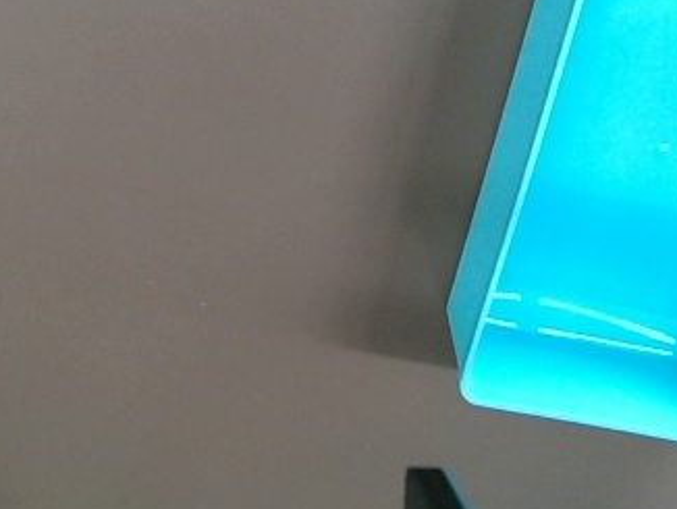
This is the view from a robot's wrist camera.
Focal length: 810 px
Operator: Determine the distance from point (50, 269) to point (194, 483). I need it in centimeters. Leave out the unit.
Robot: 21.1
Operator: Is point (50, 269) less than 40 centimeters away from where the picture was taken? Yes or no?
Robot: no
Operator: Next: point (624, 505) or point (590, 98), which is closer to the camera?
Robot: point (590, 98)
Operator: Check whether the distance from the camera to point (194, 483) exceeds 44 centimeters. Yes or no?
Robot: yes
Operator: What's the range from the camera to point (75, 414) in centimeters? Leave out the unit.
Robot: 62.1
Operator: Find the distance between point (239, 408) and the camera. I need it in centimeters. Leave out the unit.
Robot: 62.8
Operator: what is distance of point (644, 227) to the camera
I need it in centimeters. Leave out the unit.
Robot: 59.3
